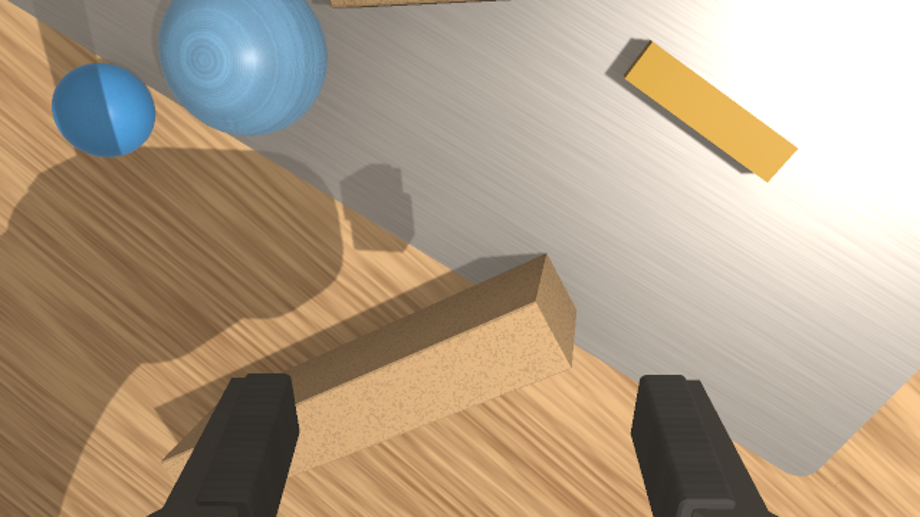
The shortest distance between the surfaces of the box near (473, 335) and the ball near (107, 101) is 13.3 cm.
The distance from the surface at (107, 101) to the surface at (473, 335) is 18.9 cm.
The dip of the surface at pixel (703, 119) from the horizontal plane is 0°.
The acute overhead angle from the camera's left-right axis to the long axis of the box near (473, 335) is 29°.
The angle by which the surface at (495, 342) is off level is 0°.
